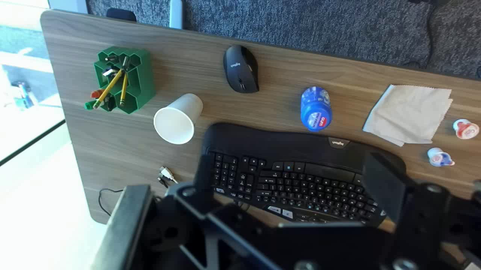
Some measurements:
Please check if the white paper cup's width goes beyond 25 cm.
No

Figure out whether the black mouse or the black keyboard is nearer the camera. Answer in a sentence.
Of the black keyboard and the black mouse, the shallower in depth is the black mouse.

Who's farther from the camera here, the white paper cup or the blue gum bottle? Answer in a sentence.
From the camera's viewpoint, the farther of the white paper cup and the blue gum bottle is the white paper cup.

Distance from the white paper cup at (189, 107) to the black keyboard at (263, 140)? Answer in a sentence.
From the black keyboard to the white paper cup it is 18 cm.

How far away does the green pen holder sit from the point where this was shot? Answer in a sentence.
The estimated depth of the green pen holder from the camera is 61 cm.

would the black mouse be more than 20 cm across
No

In the real world, how wide is the blue gum bottle? Answer in a sentence.
Side to side, the width of the blue gum bottle is about 5 cm.

